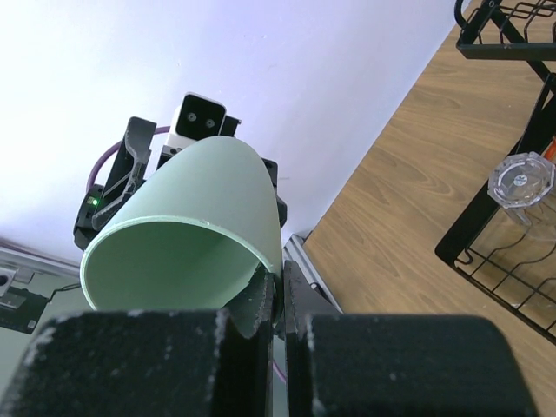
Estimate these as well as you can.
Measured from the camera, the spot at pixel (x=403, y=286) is 57 cm away.
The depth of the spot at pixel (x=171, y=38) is 63 cm.
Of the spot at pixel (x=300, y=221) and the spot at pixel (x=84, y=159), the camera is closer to the spot at pixel (x=84, y=159).
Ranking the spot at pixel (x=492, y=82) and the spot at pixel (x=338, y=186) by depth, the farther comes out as the spot at pixel (x=338, y=186).
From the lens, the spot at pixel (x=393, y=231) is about 64 cm away.
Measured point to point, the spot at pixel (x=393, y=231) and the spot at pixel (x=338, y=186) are 27 cm apart.
